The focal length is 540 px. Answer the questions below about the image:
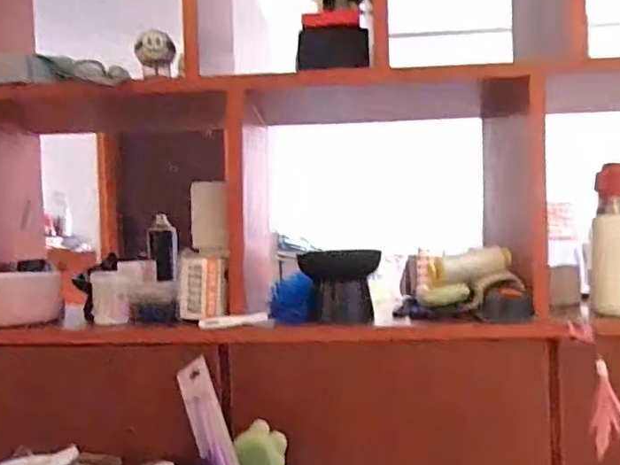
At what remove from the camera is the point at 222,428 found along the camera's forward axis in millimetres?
725

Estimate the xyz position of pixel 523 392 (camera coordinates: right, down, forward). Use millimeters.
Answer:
(315, 236, 792)

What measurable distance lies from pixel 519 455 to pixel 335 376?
29.3 cm

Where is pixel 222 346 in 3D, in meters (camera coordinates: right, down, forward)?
(-0.127, 0.167, 0.787)

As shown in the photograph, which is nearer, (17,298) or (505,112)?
(17,298)

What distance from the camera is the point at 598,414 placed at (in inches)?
27.50

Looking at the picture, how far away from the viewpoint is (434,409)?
2.697ft

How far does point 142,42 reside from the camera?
33.84 inches

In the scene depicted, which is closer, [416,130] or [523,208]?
[523,208]

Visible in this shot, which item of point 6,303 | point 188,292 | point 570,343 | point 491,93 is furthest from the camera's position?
point 491,93

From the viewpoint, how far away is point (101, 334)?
86.1 cm

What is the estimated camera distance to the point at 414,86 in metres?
1.036

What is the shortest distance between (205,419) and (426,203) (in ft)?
2.298

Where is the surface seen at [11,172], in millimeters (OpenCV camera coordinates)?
(-565, -113, 1036)

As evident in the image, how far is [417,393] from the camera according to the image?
32.52 inches

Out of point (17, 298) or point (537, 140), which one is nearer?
point (537, 140)

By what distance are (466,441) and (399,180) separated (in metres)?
0.581

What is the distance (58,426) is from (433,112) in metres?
0.932

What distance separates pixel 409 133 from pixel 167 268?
56.3 centimetres

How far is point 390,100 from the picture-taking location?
1.060 metres

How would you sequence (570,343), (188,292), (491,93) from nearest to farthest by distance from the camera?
(570,343) < (188,292) < (491,93)

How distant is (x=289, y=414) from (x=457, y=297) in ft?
1.039

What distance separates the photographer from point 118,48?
1.373m
